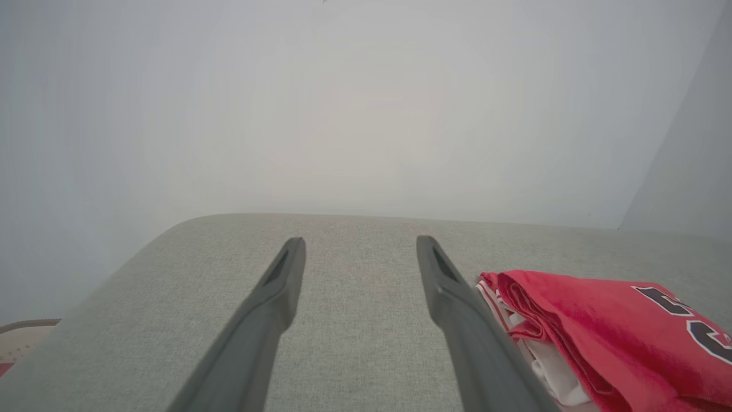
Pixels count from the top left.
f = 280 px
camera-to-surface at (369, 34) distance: 51.9 centimetres
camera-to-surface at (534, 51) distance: 53.7 centimetres
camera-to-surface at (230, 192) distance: 67.2 centimetres
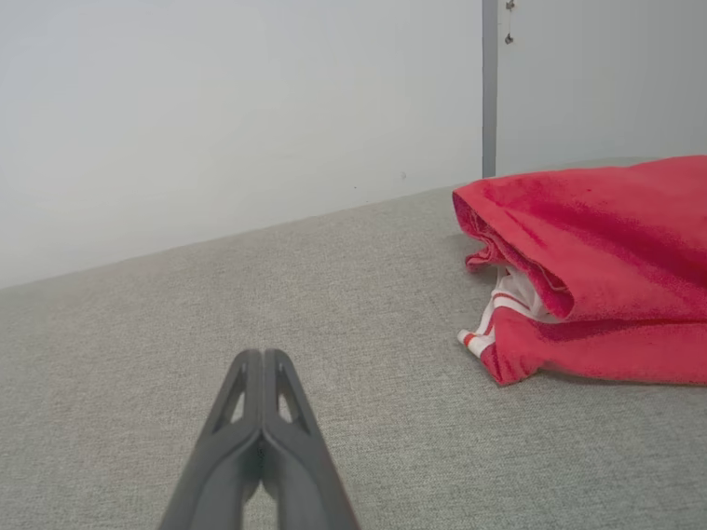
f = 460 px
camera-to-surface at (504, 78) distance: 67.6 centimetres
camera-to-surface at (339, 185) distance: 65.4 centimetres
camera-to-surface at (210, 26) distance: 54.7 centimetres
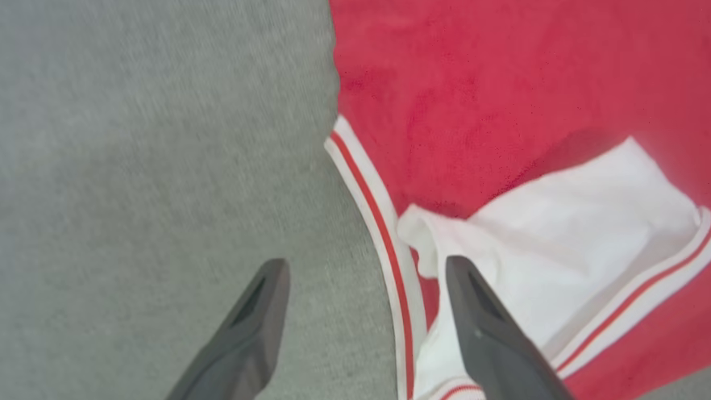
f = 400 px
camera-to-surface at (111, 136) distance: 20.7 centimetres
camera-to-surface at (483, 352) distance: 8.0 centimetres
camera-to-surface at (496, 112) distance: 19.0 centimetres
